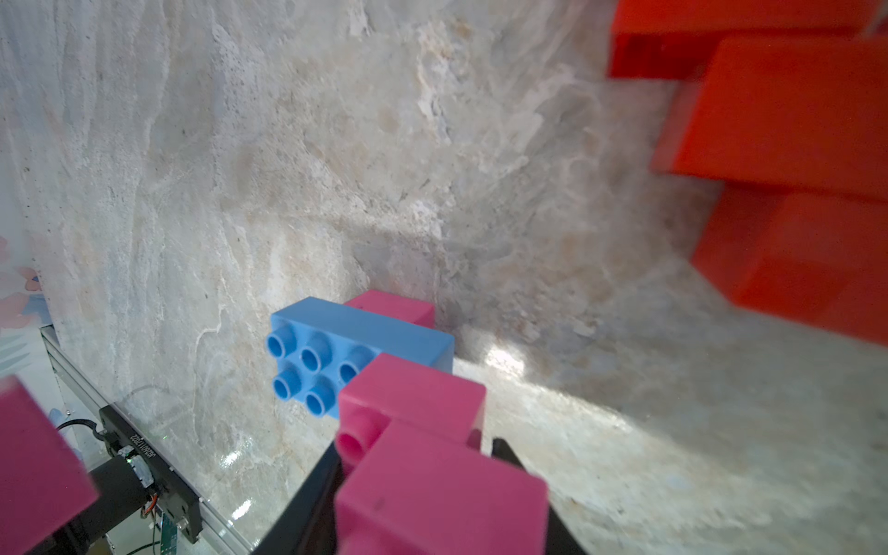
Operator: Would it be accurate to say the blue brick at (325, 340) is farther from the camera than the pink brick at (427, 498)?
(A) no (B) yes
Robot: (B) yes
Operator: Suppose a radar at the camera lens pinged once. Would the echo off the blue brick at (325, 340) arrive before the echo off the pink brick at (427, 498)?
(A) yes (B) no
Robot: (B) no
